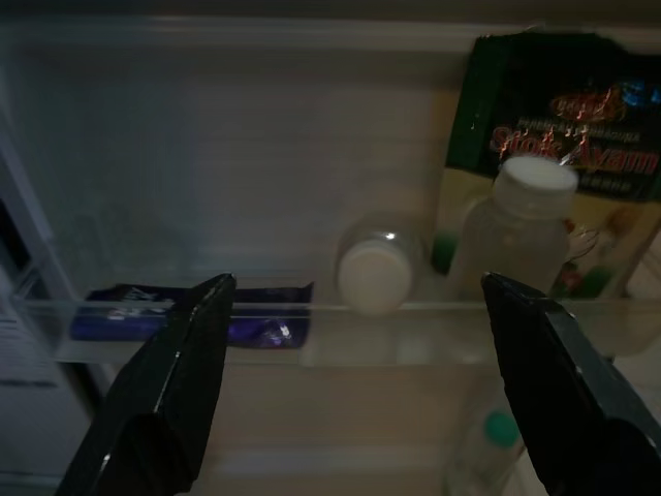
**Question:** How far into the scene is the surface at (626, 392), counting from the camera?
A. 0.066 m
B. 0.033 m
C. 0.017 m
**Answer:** A

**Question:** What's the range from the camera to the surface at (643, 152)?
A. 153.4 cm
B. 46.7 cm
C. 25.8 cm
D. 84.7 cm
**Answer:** C

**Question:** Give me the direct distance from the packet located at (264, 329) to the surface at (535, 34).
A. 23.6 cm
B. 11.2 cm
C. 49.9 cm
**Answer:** A

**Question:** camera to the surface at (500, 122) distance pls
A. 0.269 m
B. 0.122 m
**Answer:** A

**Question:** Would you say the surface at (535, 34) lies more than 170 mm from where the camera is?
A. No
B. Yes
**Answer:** B

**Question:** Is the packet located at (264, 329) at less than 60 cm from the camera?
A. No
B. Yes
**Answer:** B

